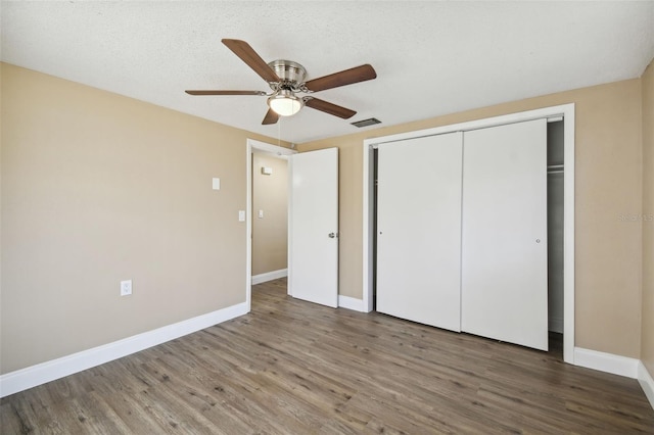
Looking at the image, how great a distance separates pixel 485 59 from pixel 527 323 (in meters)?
2.31

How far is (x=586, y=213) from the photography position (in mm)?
2260

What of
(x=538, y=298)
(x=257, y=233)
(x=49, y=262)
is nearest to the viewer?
(x=49, y=262)

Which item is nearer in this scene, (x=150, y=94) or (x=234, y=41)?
(x=234, y=41)

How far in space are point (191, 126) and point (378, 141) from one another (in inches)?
84.5

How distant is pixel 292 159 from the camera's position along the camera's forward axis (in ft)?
13.5

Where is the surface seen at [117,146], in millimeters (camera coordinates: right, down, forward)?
(-1844, -624, 2404)

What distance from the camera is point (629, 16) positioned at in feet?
4.76

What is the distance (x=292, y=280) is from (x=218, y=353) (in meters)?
1.73

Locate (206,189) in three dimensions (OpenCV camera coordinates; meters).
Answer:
(-1.35, -0.32, 3.08)

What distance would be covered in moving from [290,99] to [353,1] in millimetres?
675

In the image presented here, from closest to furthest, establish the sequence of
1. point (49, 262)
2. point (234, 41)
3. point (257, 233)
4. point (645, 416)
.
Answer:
point (234, 41) < point (645, 416) < point (49, 262) < point (257, 233)

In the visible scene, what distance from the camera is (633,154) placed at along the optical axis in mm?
2119

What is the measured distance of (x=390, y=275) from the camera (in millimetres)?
3346

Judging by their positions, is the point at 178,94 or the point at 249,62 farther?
the point at 178,94

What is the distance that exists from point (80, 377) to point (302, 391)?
1753 millimetres

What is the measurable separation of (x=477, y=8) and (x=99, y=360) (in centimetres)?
363

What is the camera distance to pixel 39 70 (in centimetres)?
201

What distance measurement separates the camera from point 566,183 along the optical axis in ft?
7.59

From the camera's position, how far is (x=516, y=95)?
2.44 metres

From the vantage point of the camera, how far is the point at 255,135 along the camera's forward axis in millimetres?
3584

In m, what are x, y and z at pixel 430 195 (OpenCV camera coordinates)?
(1.15, -0.24, 3.05)

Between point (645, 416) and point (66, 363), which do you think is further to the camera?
point (66, 363)
